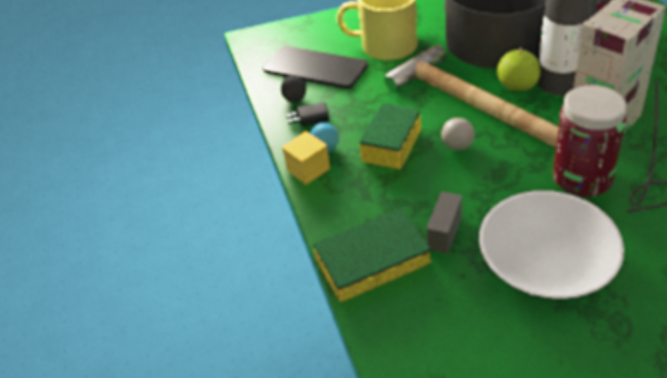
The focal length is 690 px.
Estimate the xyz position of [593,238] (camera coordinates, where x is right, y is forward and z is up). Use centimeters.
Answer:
(29.4, 75.3, -5.5)

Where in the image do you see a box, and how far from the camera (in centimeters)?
(621, 51), 76.9 centimeters

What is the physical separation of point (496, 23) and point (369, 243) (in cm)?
41.6

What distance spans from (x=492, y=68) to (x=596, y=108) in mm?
305

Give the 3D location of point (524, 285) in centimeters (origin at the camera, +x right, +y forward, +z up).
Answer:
(20.4, 71.9, -10.1)

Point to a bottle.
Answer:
(565, 18)

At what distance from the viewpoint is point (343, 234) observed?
2.566ft

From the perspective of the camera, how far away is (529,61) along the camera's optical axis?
94.7cm

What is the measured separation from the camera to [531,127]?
89.3 cm

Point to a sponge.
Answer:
(390,136)

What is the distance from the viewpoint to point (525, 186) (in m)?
0.84

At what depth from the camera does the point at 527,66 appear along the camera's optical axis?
94.4cm

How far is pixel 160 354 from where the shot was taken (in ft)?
5.09

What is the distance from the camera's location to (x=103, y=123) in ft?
7.20

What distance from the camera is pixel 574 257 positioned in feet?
2.45

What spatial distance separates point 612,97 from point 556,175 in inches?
4.68
